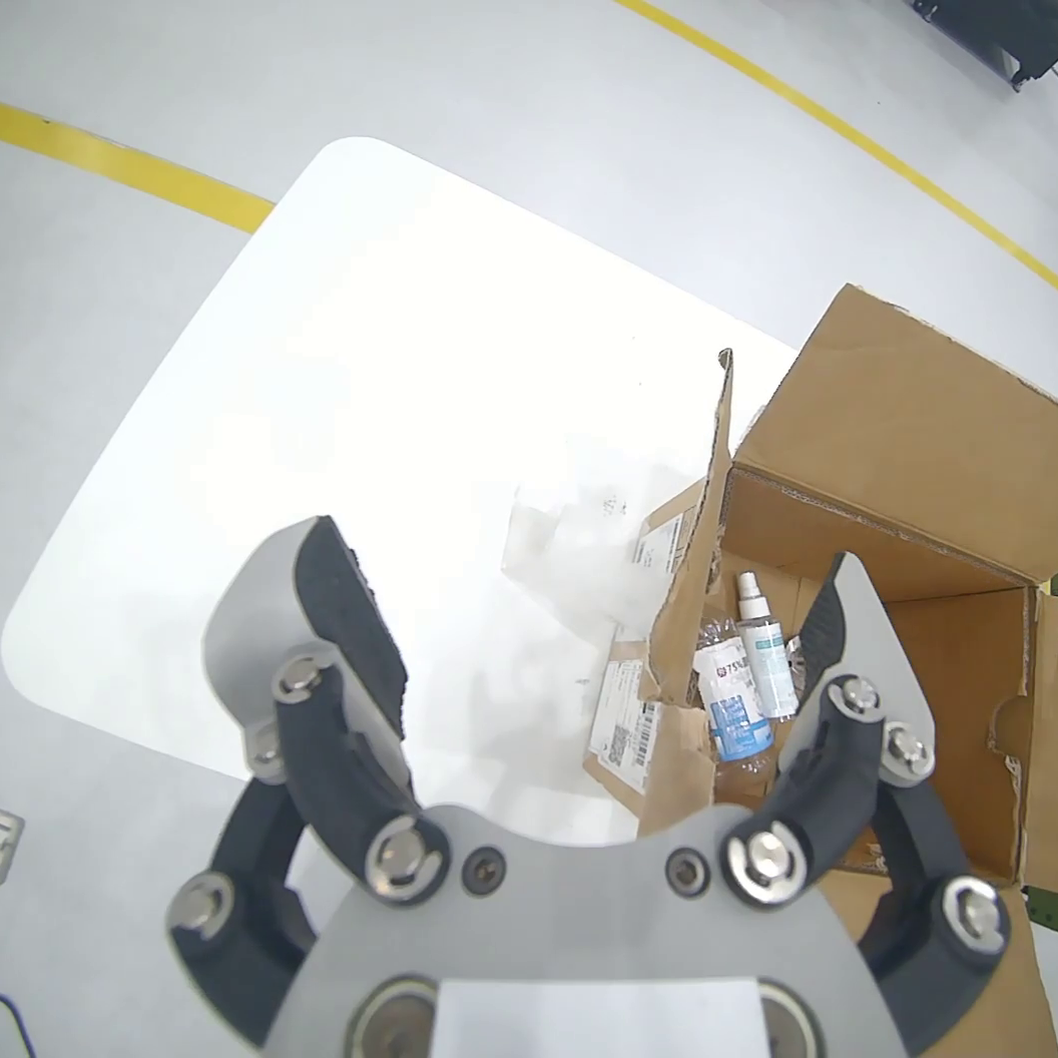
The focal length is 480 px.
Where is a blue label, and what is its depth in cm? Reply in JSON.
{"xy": [738, 739], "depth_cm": 37.8}
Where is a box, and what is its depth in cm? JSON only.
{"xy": [894, 446], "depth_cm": 30.9}
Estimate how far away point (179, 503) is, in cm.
36.3
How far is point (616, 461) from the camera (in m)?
0.477
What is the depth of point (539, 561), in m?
0.434
